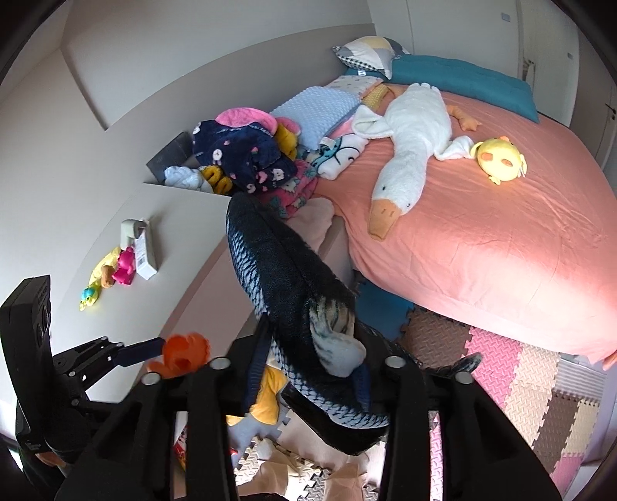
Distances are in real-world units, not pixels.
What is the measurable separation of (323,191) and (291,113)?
13.65 inches

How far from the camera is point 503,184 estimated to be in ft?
1.942

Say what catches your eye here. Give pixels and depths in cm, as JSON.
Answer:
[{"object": "blue-grey plush fish", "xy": [292, 285], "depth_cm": 11.7}, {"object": "toy", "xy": [184, 353], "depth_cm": 15.6}, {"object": "white goose plush", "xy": [409, 147], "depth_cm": 63.6}, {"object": "yellow chick plush", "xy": [499, 158], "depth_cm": 54.9}, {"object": "pink sheet", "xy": [482, 239], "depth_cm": 52.9}]

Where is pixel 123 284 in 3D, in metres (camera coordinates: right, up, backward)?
(-0.337, -0.046, -0.334)

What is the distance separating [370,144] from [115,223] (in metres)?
0.905

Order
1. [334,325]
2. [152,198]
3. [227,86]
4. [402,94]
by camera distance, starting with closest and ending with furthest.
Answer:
[334,325]
[152,198]
[227,86]
[402,94]

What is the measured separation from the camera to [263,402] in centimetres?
79.0

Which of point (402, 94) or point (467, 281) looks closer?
point (467, 281)

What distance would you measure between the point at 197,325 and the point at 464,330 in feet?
3.149

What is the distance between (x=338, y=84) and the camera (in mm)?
1101

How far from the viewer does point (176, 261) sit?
0.325 meters

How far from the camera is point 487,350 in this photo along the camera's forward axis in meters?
0.712

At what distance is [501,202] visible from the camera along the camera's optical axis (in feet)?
1.836

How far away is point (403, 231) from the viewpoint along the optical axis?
63.5cm

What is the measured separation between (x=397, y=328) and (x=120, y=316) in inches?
36.59

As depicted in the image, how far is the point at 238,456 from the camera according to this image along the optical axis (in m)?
0.709

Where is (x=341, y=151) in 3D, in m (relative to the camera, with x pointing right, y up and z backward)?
(0.112, 0.362, -0.734)

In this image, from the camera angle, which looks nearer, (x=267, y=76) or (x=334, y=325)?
(x=334, y=325)
